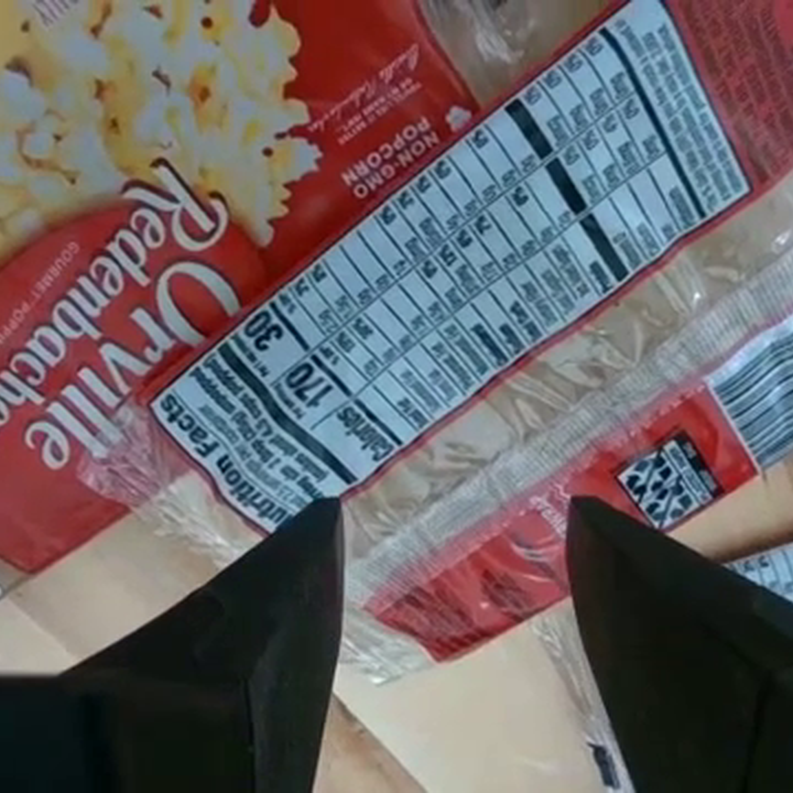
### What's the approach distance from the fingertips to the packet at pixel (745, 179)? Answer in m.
The remaining forward travel before the fingers are even with the packet at pixel (745, 179) is 0.033m.

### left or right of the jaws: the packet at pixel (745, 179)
The side of the gripper that the packet at pixel (745, 179) is on is the right.

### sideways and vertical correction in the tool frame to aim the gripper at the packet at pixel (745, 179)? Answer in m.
The sideways and vertical offset from the gripper's axis to the packet at pixel (745, 179) is 0.050m right and 0.048m up.

